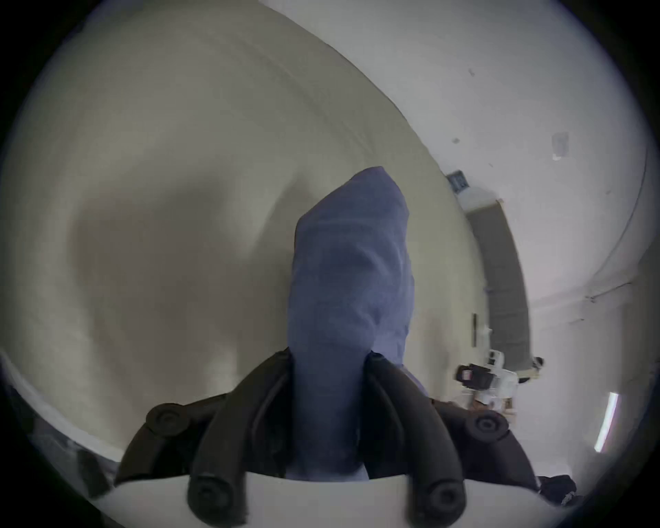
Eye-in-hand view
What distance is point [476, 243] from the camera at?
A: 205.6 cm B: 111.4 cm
B
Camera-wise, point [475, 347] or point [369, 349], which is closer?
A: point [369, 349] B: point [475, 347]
A
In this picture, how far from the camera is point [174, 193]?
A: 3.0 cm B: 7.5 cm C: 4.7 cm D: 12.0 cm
D
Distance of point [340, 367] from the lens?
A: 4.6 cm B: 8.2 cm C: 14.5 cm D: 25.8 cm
B
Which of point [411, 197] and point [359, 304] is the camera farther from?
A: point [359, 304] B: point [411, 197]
B
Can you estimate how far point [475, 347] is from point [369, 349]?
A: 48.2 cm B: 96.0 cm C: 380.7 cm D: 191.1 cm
B
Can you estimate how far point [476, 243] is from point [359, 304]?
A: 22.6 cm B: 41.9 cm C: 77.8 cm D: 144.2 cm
D
